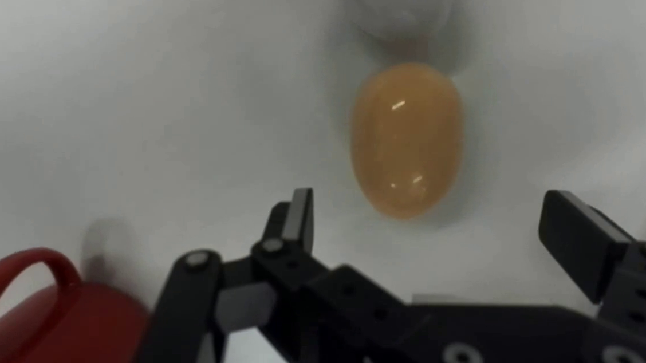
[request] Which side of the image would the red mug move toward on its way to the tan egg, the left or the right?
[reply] right
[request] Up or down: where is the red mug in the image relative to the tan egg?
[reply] down
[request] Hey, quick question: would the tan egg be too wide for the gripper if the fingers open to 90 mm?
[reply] No
